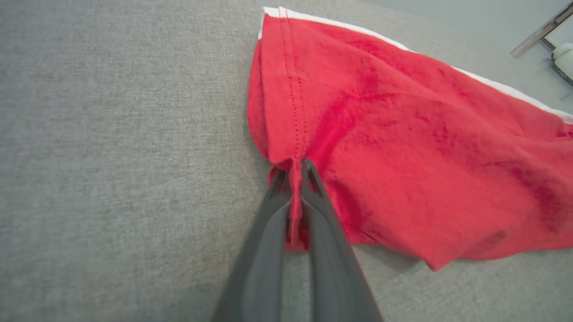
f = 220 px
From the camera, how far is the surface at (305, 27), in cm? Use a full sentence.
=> The surface at (305, 27) sits 14.7cm from the camera.
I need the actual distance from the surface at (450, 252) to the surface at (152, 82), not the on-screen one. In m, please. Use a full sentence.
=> The segment joining the surface at (450, 252) and the surface at (152, 82) has a length of 0.176m.
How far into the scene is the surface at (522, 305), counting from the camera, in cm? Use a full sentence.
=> Measured from the camera, the surface at (522, 305) is 12.6cm away.
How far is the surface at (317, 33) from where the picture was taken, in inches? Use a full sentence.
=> The distance from the camera to the surface at (317, 33) is 5.8in.
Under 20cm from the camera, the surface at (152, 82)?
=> yes
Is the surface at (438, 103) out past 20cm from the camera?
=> no
